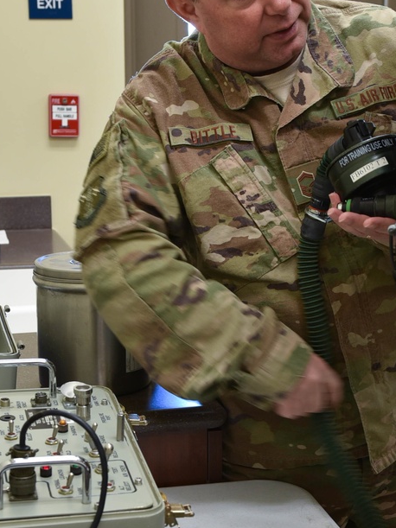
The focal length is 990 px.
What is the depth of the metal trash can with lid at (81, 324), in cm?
160.3
